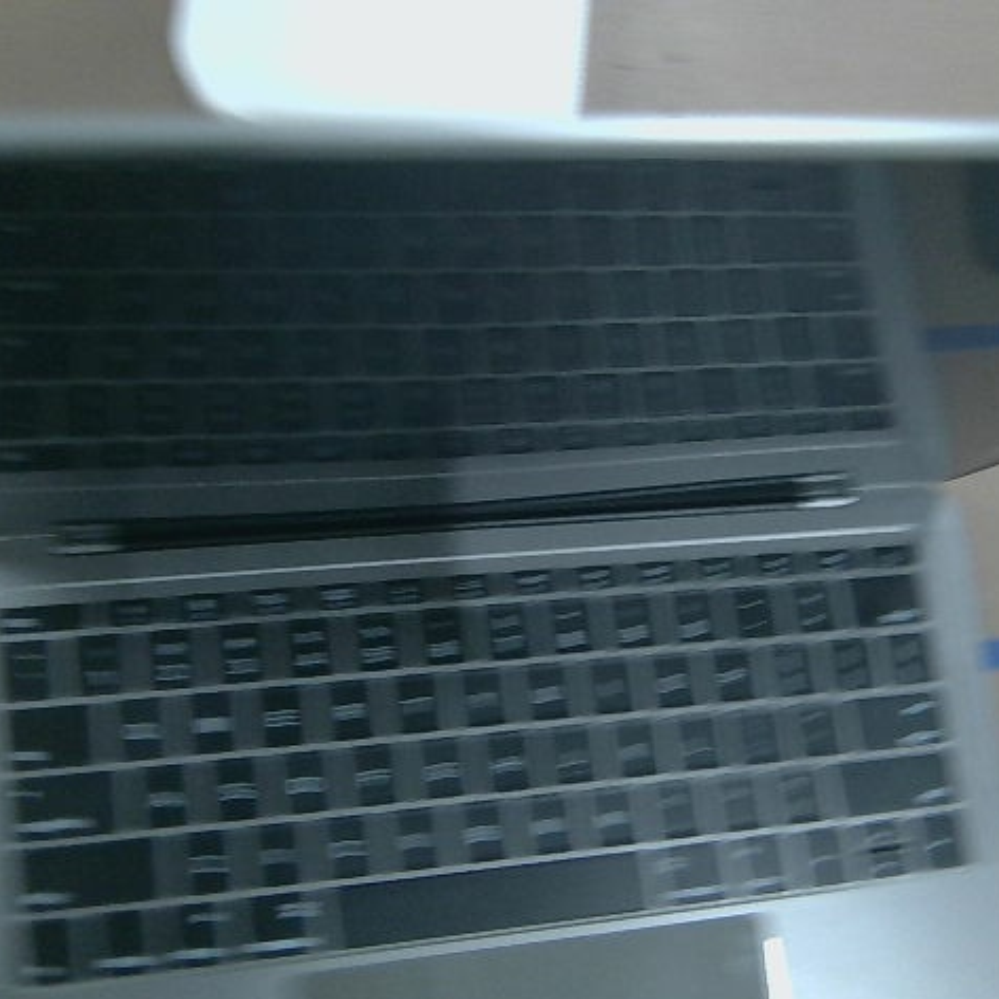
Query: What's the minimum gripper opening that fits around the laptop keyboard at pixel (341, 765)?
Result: About 10.3 cm.
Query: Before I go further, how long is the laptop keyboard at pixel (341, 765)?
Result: About 27.5 cm.
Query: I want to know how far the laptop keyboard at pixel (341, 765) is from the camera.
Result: About 28.1 cm.
